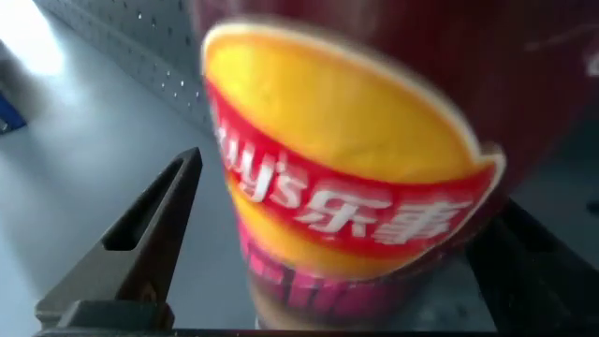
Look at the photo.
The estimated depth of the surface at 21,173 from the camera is 30.8 centimeters.
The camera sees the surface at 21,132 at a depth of 34.5 centimeters.
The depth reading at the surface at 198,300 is 20.1 centimeters.
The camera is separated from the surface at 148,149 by 31.0 centimeters.
